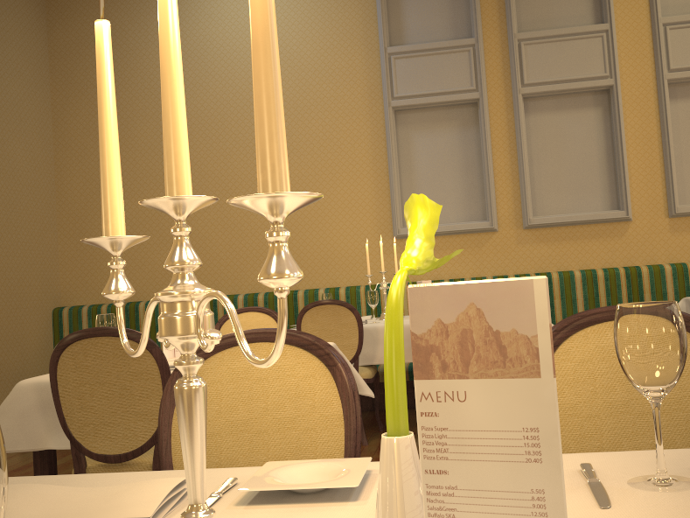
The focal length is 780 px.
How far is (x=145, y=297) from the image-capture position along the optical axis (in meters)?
7.51

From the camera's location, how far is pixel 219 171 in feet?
24.4

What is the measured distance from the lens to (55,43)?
7720 millimetres

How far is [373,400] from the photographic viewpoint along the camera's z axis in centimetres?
634

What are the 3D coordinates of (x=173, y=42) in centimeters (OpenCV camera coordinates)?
(-15, -19, 69)

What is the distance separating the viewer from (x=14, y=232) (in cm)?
693

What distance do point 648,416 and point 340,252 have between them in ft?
18.9

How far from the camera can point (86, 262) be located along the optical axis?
7610 mm

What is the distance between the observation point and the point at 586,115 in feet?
23.0

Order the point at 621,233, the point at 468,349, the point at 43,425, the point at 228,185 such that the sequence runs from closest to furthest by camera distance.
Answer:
the point at 468,349 → the point at 43,425 → the point at 621,233 → the point at 228,185

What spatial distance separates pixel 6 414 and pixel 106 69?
255cm

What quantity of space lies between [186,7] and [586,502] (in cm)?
737

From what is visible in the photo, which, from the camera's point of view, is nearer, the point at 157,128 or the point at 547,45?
the point at 547,45

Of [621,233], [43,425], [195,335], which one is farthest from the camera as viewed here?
[621,233]

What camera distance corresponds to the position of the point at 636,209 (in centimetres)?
685

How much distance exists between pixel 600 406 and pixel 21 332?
6377mm

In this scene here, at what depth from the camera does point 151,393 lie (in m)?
2.70

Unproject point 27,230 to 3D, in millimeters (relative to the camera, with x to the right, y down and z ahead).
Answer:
(-2895, -260, 7142)

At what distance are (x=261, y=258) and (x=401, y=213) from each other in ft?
4.55

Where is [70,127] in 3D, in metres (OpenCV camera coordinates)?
(-2.70, -1.29, 7.67)

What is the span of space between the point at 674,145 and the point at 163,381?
5.70 metres

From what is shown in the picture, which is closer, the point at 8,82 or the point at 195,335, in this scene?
the point at 195,335

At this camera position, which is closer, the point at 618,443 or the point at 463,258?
the point at 618,443
